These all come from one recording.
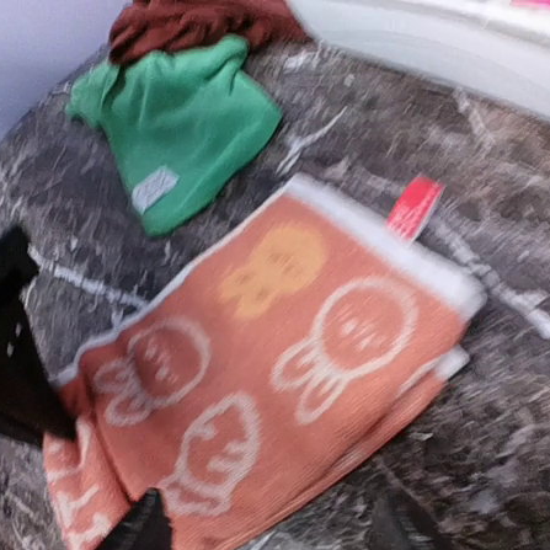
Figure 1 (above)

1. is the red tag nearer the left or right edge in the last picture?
right
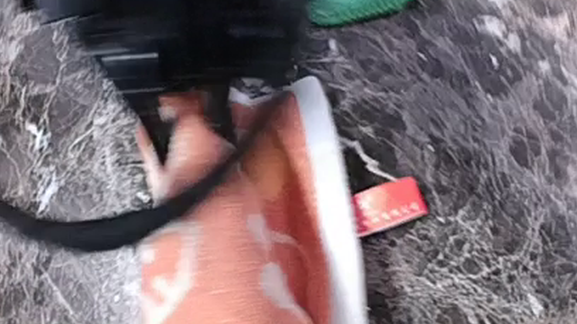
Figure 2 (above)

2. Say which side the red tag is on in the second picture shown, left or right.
right
